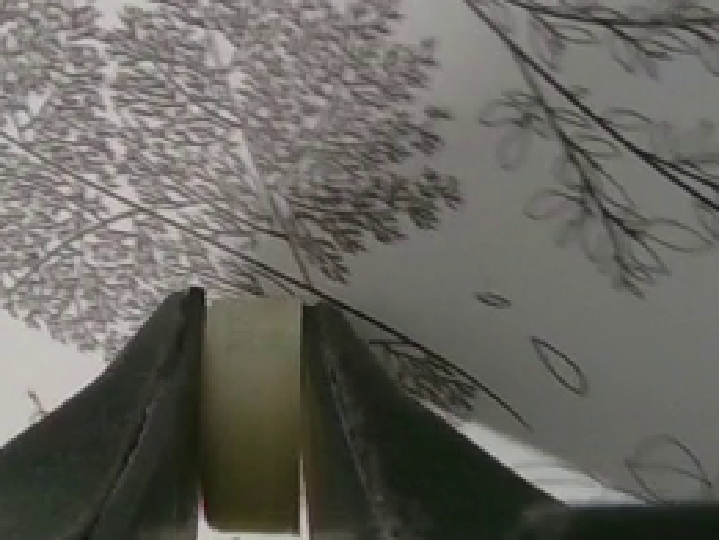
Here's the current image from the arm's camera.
[request] Under 0.06 m from the camera, the small pale cap seen at (254,420)? Return a boolean.
[reply] false
[request] distance camera the spot at pixel (549,196)
[reply] The depth is 0.127 m.
[request] Is the spot at pixel (560,409) in front of the spot at pixel (12,136), as seen from the camera? Return a boolean.
[reply] true
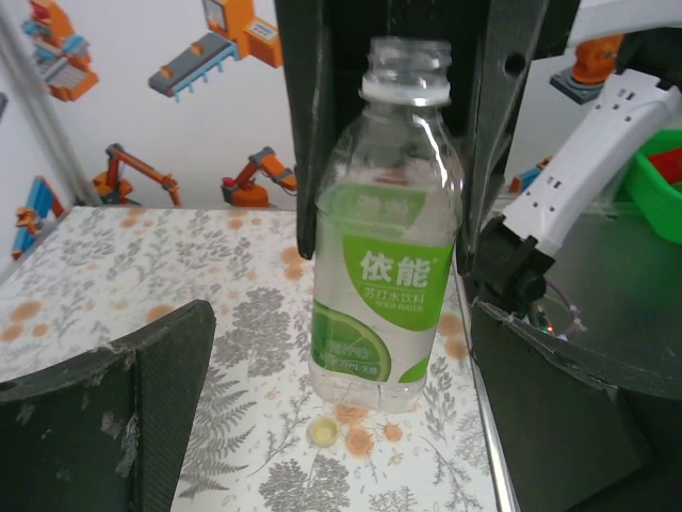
[request] Under 0.05 m from the camera, the spot at pixel (153,350)? Return a boolean.
[reply] false
[request] distance camera the green-label bottle seen at (389,268)
[reply] The depth is 0.159 m.
[request] Is the small pale cap seen at (322,432) in front of the spot at pixel (557,479), as seen from the camera? Return a boolean.
[reply] false
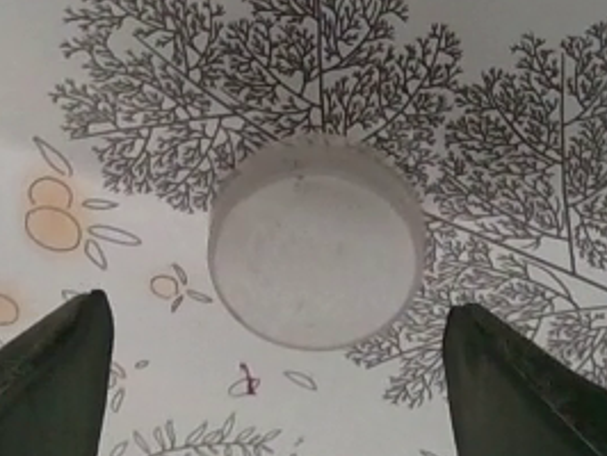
[request] Under 0.08 m from the camera, the white cap seen at (318,242)? Return a boolean.
[reply] false
[request] distance camera the spot at pixel (484,101)
[reply] The depth is 0.157 m.
[request] Is the spot at pixel (585,49) in front of the spot at pixel (539,311), as seen from the camera? Return a boolean.
[reply] true
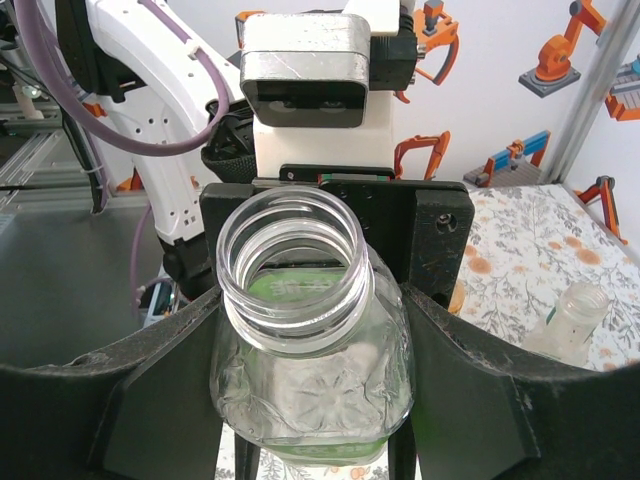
[request] Under 0.2 m from the camera, the spot at pixel (219,116)? Return a boolean.
[reply] false
[request] distance camera the spot at pixel (595,317)
[reply] The depth is 0.379 m.
[request] Is the spot at pixel (352,400) in front of the spot at pixel (109,104), as seen from the camera? Return a boolean.
[reply] true
